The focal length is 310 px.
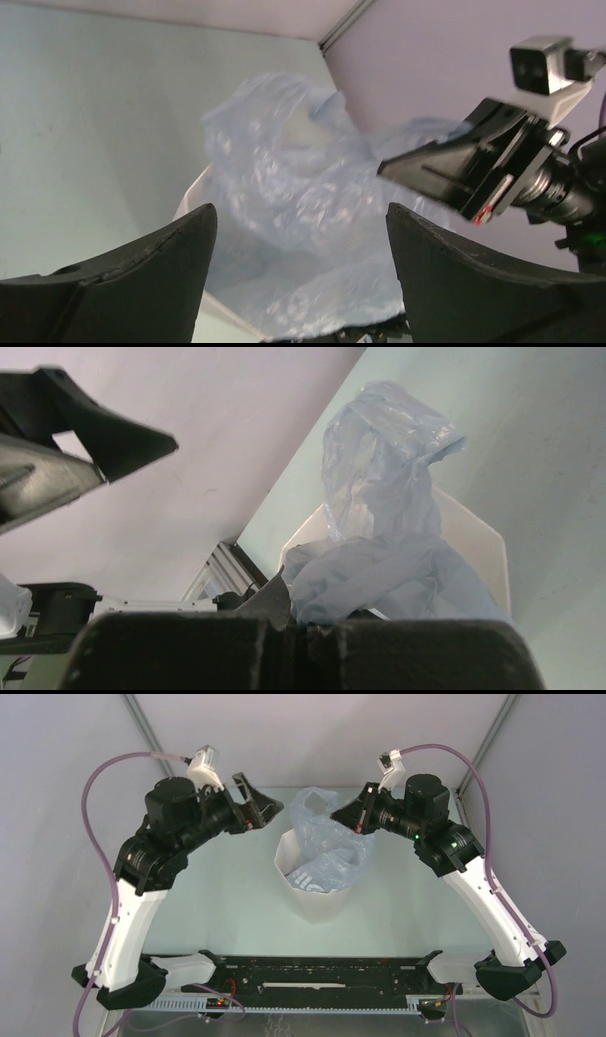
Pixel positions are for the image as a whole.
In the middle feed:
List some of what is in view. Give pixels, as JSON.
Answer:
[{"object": "film", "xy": [379, 562]}, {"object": "bin", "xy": [480, 539]}]

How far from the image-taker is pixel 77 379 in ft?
1.81

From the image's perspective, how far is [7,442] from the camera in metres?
0.16

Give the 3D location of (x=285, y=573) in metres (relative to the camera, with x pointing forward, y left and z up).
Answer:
(0.107, 0.007, -0.019)

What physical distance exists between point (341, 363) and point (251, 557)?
1.947ft

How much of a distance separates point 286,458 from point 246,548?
0.939ft

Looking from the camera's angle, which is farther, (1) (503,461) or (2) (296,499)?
(2) (296,499)

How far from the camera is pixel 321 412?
35.51 inches

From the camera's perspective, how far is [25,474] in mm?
167

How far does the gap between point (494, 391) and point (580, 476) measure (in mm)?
218

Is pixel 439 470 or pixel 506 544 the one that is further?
pixel 439 470

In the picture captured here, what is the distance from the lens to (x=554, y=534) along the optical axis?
1.417ft

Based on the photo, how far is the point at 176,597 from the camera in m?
0.90

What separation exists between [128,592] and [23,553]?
0.24 m

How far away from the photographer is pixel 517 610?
426mm

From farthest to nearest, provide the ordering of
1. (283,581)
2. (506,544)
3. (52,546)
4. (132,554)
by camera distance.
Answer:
(132,554) > (52,546) > (506,544) > (283,581)

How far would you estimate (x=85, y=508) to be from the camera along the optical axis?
25.68 inches

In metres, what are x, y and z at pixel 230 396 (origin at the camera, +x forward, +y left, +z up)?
(0.729, 0.177, 0.290)
